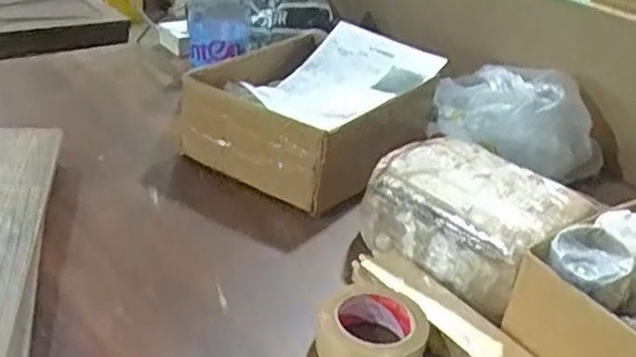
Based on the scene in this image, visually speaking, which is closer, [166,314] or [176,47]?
[166,314]

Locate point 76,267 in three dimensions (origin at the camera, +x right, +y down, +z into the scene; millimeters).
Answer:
(-253, 93, 713)

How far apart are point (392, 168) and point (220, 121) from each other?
0.228 m

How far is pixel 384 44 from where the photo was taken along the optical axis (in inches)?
39.67

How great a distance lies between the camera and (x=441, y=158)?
81.3 cm

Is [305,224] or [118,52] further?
[118,52]

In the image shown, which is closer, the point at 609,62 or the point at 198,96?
the point at 198,96

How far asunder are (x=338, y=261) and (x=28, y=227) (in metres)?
0.337

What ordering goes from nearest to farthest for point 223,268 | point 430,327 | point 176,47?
point 430,327, point 223,268, point 176,47

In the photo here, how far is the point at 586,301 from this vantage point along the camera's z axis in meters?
0.602

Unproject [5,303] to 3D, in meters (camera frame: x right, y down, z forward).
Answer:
(-0.289, 0.115, 0.627)

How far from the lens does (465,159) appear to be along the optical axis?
0.822 metres

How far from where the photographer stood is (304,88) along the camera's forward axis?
3.235 feet

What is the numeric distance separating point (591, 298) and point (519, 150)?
0.369 metres

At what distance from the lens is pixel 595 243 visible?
0.636m

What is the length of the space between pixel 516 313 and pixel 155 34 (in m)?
0.789

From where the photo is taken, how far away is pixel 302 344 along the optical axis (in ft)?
2.194

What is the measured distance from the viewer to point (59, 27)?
1.644 m

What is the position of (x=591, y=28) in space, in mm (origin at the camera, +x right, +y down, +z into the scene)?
(377, -207, 935)

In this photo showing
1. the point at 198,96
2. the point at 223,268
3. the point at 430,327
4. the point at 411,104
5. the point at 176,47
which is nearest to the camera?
the point at 430,327

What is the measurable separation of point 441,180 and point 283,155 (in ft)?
0.623

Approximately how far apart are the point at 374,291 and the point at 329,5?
635 mm

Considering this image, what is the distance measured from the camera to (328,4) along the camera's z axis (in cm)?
116.8
